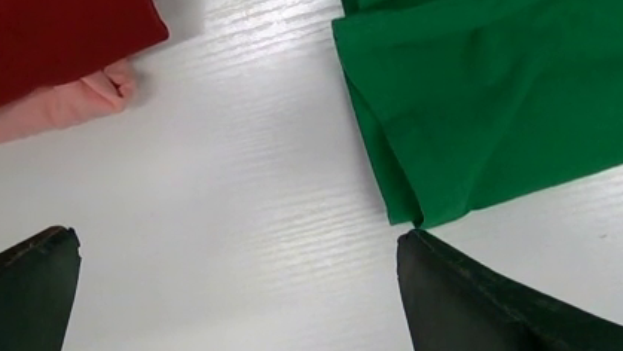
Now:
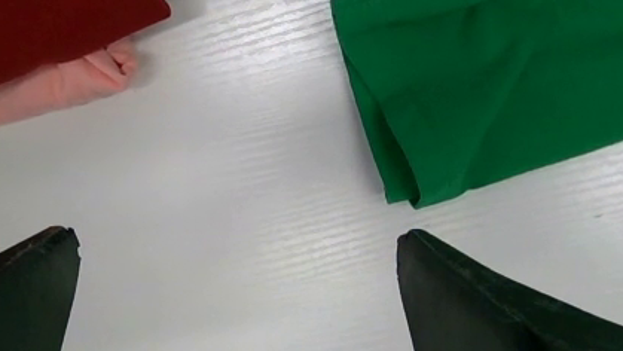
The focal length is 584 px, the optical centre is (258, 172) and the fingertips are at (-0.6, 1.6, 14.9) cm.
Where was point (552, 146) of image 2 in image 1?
[557, 168]
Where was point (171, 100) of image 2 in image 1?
[169, 117]
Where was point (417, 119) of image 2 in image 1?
[420, 141]
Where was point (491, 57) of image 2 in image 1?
[495, 79]
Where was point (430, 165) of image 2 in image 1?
[433, 188]
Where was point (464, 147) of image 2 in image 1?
[468, 170]
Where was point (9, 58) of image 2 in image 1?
[4, 83]
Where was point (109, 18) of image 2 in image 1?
[106, 41]
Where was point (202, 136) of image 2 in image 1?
[202, 154]
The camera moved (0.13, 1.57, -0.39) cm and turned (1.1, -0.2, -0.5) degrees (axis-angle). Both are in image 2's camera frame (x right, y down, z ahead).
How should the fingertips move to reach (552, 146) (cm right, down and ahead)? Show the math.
In image 1: (557, 168)
Lens distortion: small
With the camera's turn undone = (557, 168) rotated by (-1.1, 0.2, 0.5) degrees = (560, 182)
Disparity in y = 182 − 146 = 36 px
Pixels from centre = 182 − 172 = 10 px
Depth = (focal length × move down − pixels from centre × move ahead) ÷ disparity = (584 × 1.57 − 10 × (-0.39)) ÷ 36 = (916.88 − (-3.9)) ÷ 36 = 920.78 ÷ 36 = 25.6 cm
Right of the camera = (x − centre x) × depth ÷ focal length = (552 − 258) × 25.6 ÷ 584 = 12.9 cm
Down from the camera = (y − centre y) × depth ÷ focal length = (146 − 172) × 25.6 ÷ 584 = -1.1 cm
From the fingertips = (right, down, depth) − fingertips = (12.9, -1.1, 25.6) − (-0.6, 1.6, 14.9) = (13.5, -2.7, 10.7) cm
Would closing now pinch that exact spot? no
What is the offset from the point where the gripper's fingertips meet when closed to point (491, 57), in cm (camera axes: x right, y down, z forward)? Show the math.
In image 1: (495, 79)
Lens distortion: small
With the camera's turn undone = (495, 79) rotated by (-1.1, 0.2, 0.5) degrees = (497, 92)
Disparity in y = 92 − 57 = 35 px
Pixels from centre = 92 − 172 = -80 px
Depth = (focal length × move down − pixels from centre × move ahead) ÷ disparity = (584 × 1.57 − (-80) × (-0.39)) ÷ 35 = (916.88 − 31.2) ÷ 35 = 885.68 ÷ 35 = 25.3 cm
Right of the camera = (x − centre x) × depth ÷ focal length = (491 − 258) × 25.3 ÷ 584 = 10.1 cm
Down from the camera = (y − centre y) × depth ÷ focal length = (57 − 172) × 25.3 ÷ 584 = -5.0 cm
From the fingertips = (right, down, depth) − fingertips = (10.1, -5.0, 25.3) − (-0.6, 1.6, 14.9) = (10.7, -6.6, 10.4) cm
Would closing now pinch that exact spot? no
